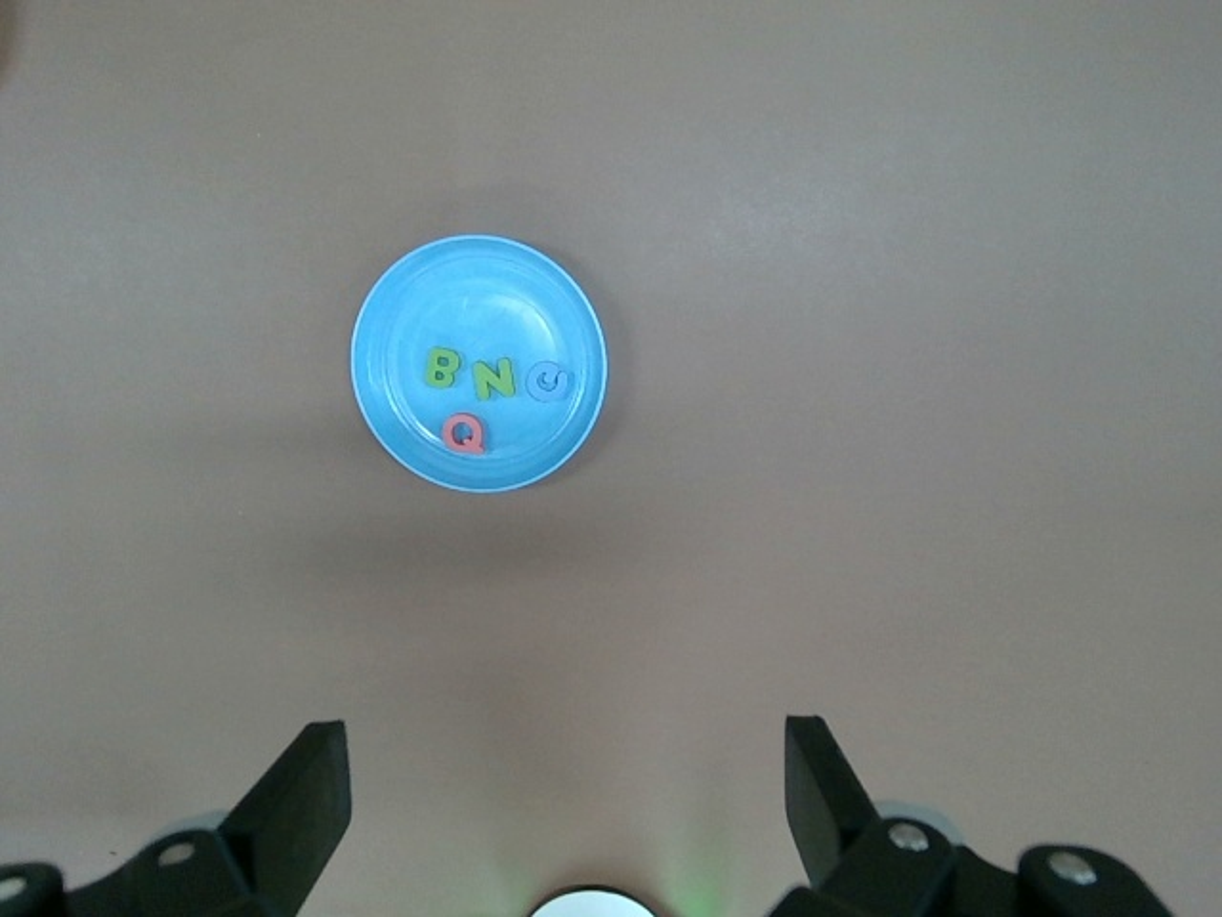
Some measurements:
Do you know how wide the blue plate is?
Around 19.7 centimetres

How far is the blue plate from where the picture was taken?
Around 58.7 centimetres

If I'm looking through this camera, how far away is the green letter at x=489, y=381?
Around 58.7 centimetres

